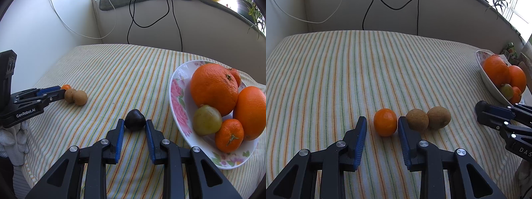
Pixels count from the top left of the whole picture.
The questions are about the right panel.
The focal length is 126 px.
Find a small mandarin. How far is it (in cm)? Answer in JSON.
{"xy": [385, 124], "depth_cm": 10.5}
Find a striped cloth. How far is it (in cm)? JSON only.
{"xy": [336, 74], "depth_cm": 16.0}
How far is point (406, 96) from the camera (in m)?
0.154
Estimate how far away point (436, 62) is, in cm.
21.2
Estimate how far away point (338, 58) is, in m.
0.179
